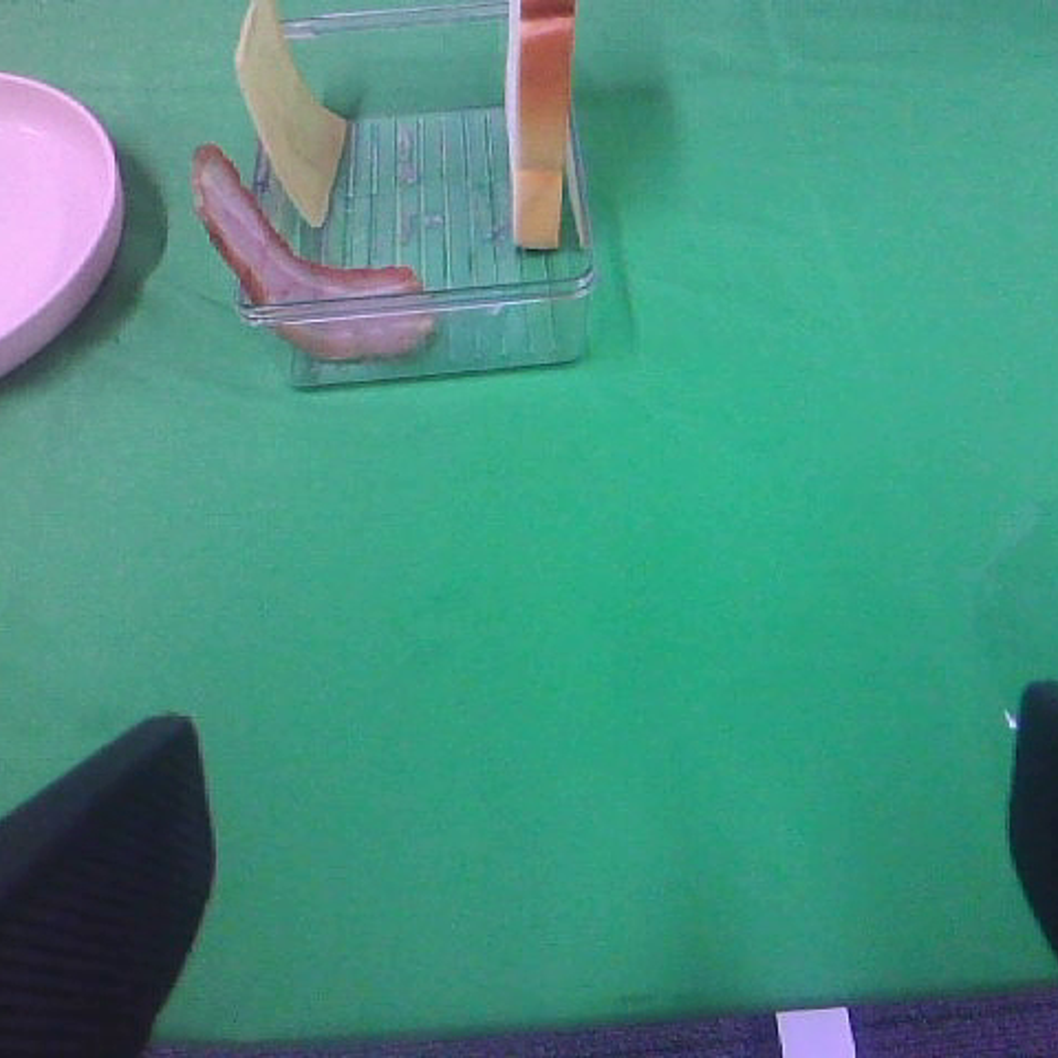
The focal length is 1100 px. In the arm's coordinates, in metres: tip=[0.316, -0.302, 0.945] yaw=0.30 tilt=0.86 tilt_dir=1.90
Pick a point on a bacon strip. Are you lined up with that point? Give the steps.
Bacon strip: at (272, 274)
Where the gripper would land, going straight down: (600, 971)
Error right in the image: about -0.122 m
Error up in the image: about 0.242 m
Image right, in the arm's axes = (cos(yaw), sin(yaw)) = (cos(0.30), sin(0.30)) = (0.955, 0.296)
Image up, in the arm's axes = (-sin(yaw), cos(yaw)) = (-0.296, 0.955)
Move = error right * image right + error up * image up = -0.122 * (0.955, 0.296) + 0.242 * (-0.296, 0.955) = (-0.188, 0.195) m
New position = tip + move = (0.316, -0.302) + (-0.188, 0.195) = (0.128, -0.107) m
Distance to move = sqrt((-0.188)^2 + 0.195^2) = 0.271 m
Lined up (within 0.02 m)? 0.271 >= 0.02, so no
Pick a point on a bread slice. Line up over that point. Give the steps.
Bread slice: at (541, 93)
Where the gripper would land, going straight down: (600, 971)
Error right in the image: about -0.020 m
Error up in the image: about 0.303 m
Image right, in the arm's axes = (cos(yaw), sin(yaw)) = (cos(0.30), sin(0.30)) = (0.955, 0.296)
Image up, in the arm's axes = (-sin(yaw), cos(yaw)) = (-0.296, 0.955)
Move = error right * image right + error up * image up = -0.020 * (0.955, 0.296) + 0.303 * (-0.296, 0.955) = (-0.109, 0.283) m
New position = tip + move = (0.316, -0.302) + (-0.109, 0.283) = (0.207, -0.019) m
Distance to move = sqrt((-0.109)^2 + 0.283^2) = 0.303 m
Lined up before moving (within 0.02 m)? 0.303 >= 0.02, so no
